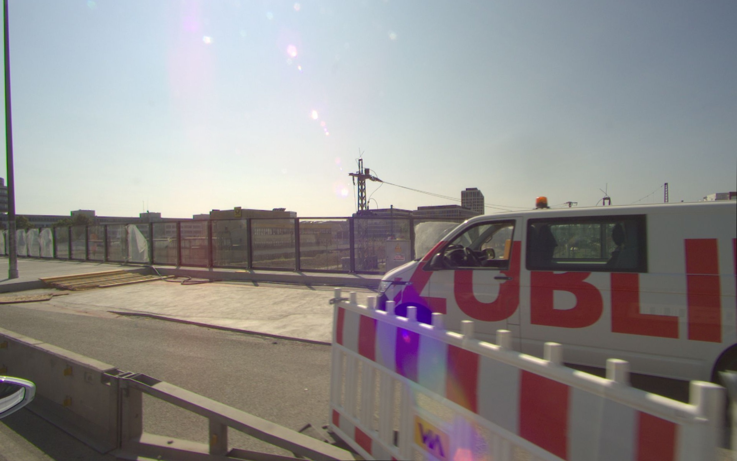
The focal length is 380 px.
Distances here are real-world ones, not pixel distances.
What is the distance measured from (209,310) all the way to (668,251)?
27.0 feet

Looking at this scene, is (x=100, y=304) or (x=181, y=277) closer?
(x=100, y=304)

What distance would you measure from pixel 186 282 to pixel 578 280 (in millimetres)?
12102

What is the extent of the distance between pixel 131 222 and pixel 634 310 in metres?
19.6

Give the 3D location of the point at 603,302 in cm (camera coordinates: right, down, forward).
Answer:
(241, 64, 387)

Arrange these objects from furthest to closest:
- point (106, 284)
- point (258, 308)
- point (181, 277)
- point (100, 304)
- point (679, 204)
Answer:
point (181, 277) → point (106, 284) → point (100, 304) → point (258, 308) → point (679, 204)

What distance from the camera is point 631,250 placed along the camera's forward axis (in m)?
3.97

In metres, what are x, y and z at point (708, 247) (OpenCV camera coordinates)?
(3.15, 0.09, 3.51)

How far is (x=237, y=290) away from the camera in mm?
10995

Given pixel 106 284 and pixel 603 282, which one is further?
pixel 106 284

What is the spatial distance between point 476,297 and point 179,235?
14.4m

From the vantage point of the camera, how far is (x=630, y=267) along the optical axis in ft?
12.6

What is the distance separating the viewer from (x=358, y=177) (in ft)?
79.6

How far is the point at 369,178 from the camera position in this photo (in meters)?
24.7

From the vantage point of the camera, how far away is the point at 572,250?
407cm

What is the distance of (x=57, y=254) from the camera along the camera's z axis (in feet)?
71.9

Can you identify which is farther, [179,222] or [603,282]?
[179,222]

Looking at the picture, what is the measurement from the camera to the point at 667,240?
3.68 metres

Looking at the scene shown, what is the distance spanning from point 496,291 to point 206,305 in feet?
23.2

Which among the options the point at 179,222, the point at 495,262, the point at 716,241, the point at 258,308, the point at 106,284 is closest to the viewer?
the point at 716,241

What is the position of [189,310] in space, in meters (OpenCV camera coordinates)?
(-4.05, 1.58, 8.49)

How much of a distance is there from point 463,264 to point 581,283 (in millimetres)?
1654

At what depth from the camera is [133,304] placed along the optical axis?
362 inches
